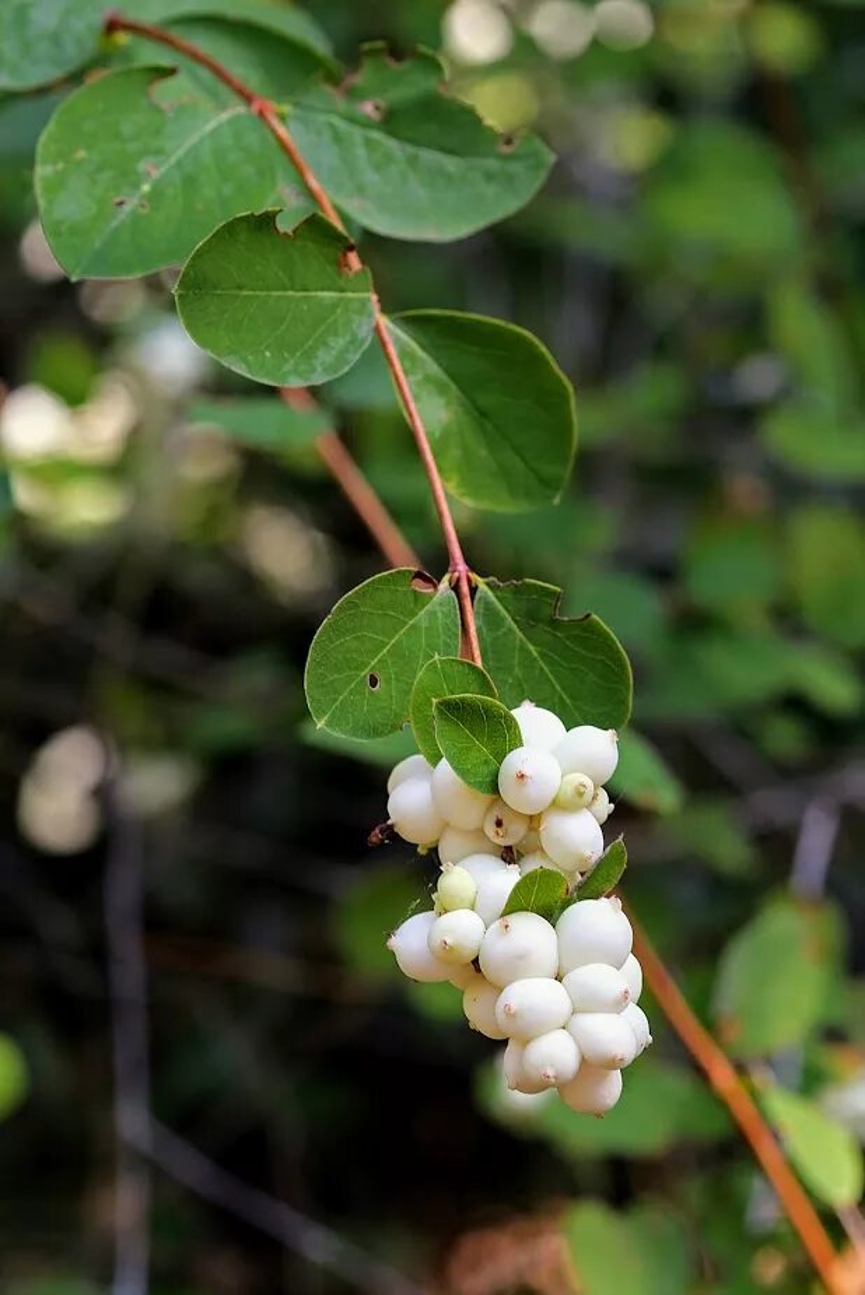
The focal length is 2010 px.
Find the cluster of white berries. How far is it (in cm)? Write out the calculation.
Location: (522, 948)
Opposite edges: (514, 711), (575, 1108)
Size in the image = √((575 − 514)² + (1108 − 711)²) = 402 px
True size ≈ 4.6 cm
Distance = focal length × true size / size in the image = 2010 × 4.6 / 402 = 23.0 cm
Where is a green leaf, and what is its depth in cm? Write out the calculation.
Location: (150, 171)
Opposite edges: (41, 202), (273, 140)
Size in the image = √((273 − 41)² + (202 − 140)²) = 240 px
True size ≈ 3.5 cm
Distance = focal length × true size / size in the image = 2010 × 3.5 / 240 = 29.3 cm
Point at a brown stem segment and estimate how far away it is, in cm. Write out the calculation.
Location: (352, 260)
Opposite edges: (116, 14), (480, 657)
Size in the image = √((480 − 116)² + (657 − 14)²) = 739 px
True size ≈ 10.4 cm
Distance = focal length × true size / size in the image = 2010 × 10.4 / 739 = 28.3 cm
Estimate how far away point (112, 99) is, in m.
0.293
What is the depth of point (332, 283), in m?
0.268
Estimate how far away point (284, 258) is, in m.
0.261
